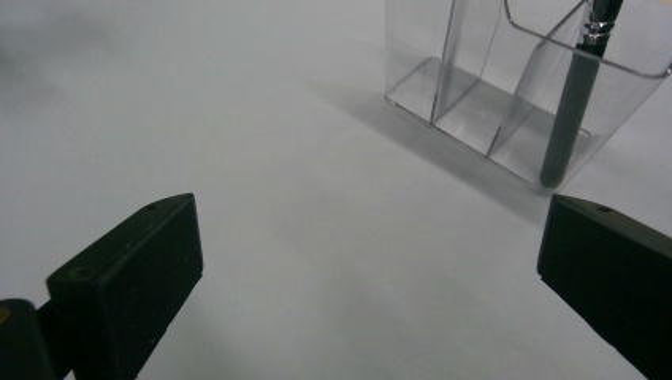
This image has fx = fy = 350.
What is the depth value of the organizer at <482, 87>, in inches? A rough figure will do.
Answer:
7 inches
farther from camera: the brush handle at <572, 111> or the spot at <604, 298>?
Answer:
The brush handle at <572, 111>
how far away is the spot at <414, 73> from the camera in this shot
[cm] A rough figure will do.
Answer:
21 centimetres
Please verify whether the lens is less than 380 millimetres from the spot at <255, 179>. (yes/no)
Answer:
Yes
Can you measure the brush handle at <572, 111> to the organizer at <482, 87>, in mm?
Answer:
44 millimetres
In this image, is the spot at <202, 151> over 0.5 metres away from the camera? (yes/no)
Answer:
No
